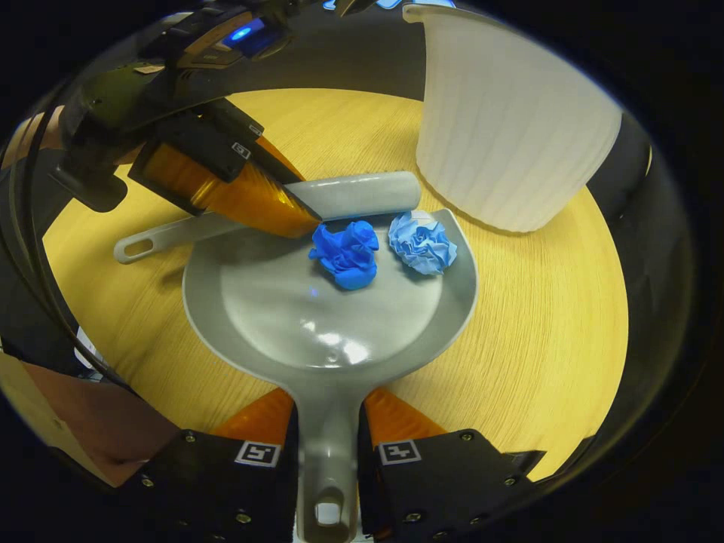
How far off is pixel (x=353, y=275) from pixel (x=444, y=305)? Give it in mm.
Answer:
70 mm
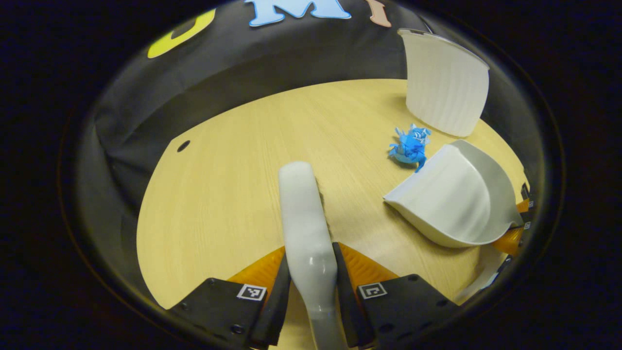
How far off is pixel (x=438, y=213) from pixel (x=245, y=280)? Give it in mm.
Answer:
218 mm
